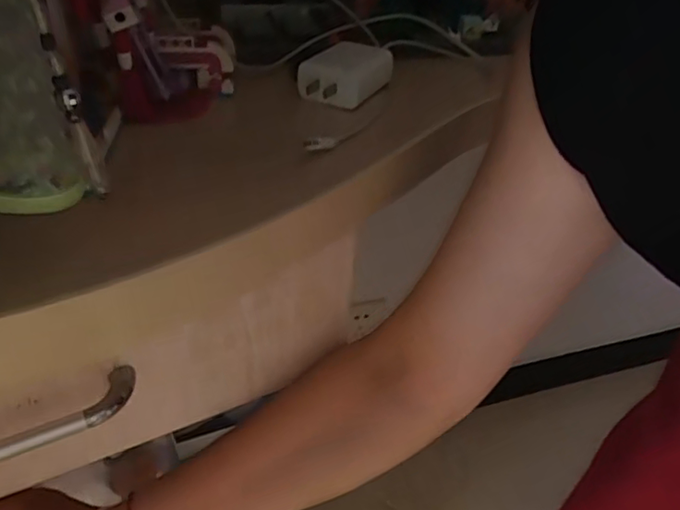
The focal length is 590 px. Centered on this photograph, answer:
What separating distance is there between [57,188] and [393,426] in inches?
9.69

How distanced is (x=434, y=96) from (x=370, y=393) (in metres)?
0.215

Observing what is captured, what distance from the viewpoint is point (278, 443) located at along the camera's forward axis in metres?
0.369

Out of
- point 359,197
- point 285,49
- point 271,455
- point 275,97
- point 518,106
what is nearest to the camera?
point 518,106

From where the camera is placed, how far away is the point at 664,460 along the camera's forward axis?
0.487m

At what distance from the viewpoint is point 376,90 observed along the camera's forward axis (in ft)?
1.380

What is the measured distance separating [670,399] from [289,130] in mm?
386

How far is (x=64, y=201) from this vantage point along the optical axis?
216mm

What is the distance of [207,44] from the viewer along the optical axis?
38.7 cm

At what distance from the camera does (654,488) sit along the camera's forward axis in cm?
48.8

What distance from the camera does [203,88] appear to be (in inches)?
15.56

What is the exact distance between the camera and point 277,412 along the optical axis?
380mm

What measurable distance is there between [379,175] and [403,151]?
0.024m

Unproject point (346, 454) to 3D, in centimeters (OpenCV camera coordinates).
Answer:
(0.4, 12.5, 37.2)

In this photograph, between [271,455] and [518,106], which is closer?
[518,106]

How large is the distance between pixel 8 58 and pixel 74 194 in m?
0.051

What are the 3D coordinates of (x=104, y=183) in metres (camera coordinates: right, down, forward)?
(-0.091, -0.028, 0.227)

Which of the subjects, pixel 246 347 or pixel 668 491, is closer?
pixel 246 347

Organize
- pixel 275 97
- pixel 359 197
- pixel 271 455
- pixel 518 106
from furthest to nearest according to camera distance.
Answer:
1. pixel 275 97
2. pixel 271 455
3. pixel 359 197
4. pixel 518 106

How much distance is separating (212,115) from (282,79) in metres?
0.077

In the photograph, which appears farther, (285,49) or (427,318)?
(285,49)

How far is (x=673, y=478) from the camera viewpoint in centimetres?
48.3

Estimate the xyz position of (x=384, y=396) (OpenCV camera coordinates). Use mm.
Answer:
(28, 88, 366)
